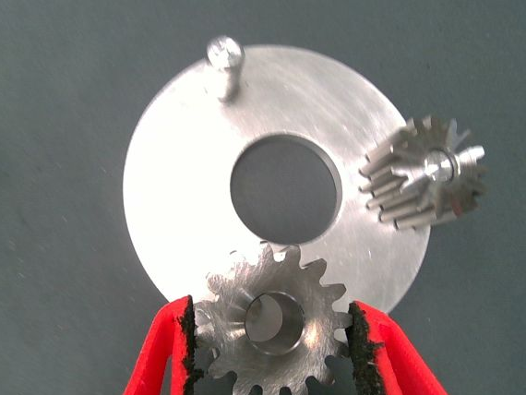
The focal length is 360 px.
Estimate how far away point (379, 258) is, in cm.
15.4
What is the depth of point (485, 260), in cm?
16.9
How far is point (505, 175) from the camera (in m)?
0.179
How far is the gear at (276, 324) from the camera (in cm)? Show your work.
Actual size: about 3.8 cm
Opposite edges: (199, 338), (345, 313)
Size in the image = sqrt((345 - 199)^2 + (338 - 313)^2) = 148 px
Depth = focal length * actual size / size in the image = 360 * 3.8 / 148 = 9.2 cm
